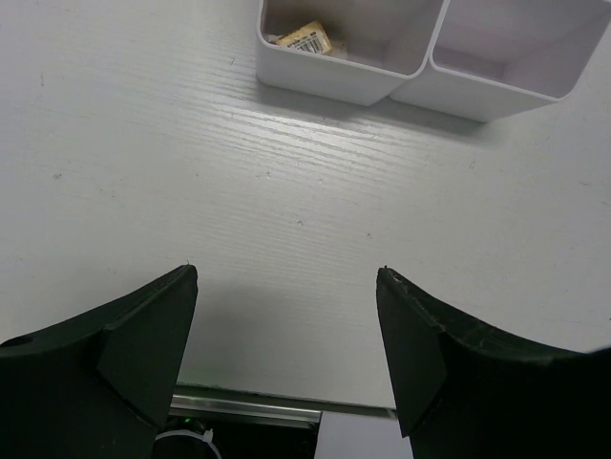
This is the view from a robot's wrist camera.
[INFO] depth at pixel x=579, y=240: 310 mm.
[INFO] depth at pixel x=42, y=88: 248 mm.
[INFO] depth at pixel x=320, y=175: 277 mm.
